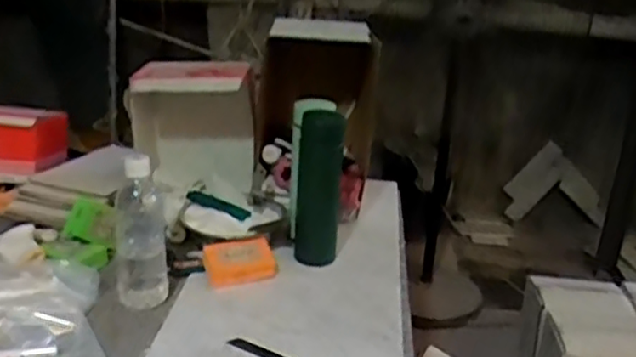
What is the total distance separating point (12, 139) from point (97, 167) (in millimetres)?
217

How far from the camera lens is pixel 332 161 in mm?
1044

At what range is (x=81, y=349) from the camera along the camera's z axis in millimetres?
832

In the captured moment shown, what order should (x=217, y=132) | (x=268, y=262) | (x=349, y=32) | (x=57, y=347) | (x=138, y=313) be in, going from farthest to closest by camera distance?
(x=349, y=32)
(x=217, y=132)
(x=268, y=262)
(x=138, y=313)
(x=57, y=347)

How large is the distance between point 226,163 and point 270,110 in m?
0.15

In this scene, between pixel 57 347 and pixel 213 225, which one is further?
pixel 213 225

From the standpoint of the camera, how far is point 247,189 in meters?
1.20

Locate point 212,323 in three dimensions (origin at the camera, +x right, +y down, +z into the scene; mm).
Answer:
(-140, 194, 902)

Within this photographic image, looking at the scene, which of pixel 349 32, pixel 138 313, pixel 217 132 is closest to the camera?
pixel 138 313

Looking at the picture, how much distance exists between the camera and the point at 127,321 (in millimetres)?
907

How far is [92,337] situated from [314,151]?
1.330 ft

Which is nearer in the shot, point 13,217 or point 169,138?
point 13,217

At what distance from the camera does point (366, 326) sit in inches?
35.83

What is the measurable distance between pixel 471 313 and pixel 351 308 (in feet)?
5.85

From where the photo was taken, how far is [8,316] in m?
0.87

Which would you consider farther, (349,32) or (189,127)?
(349,32)

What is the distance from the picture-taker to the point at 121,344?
2.788 feet

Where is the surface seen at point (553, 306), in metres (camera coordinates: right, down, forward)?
(0.610, 0.331, 1.744)

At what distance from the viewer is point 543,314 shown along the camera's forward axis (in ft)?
5.60

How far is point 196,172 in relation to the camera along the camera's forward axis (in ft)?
4.13

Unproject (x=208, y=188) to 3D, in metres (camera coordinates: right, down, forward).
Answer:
(-0.202, 0.018, 1.249)

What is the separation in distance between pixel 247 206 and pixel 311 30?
3.931ft
